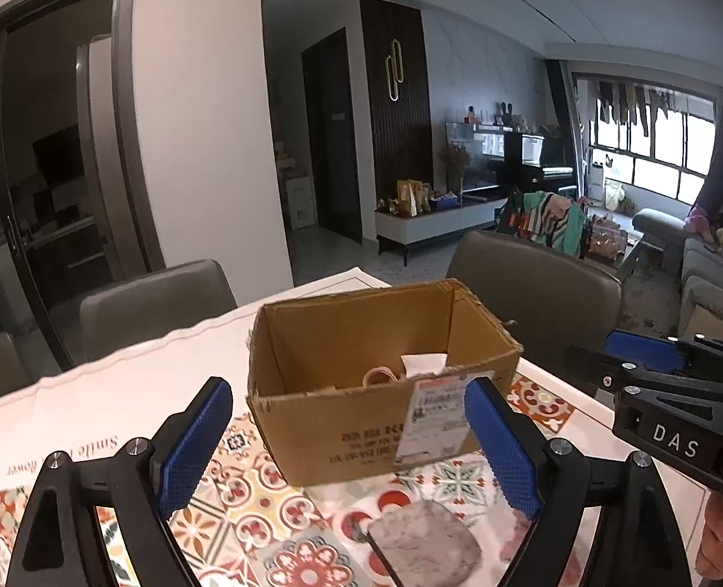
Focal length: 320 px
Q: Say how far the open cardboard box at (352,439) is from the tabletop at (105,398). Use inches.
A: about 17.9 inches
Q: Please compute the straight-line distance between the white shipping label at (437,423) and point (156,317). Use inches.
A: about 23.4 inches
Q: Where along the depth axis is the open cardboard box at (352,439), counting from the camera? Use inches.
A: about 10.3 inches
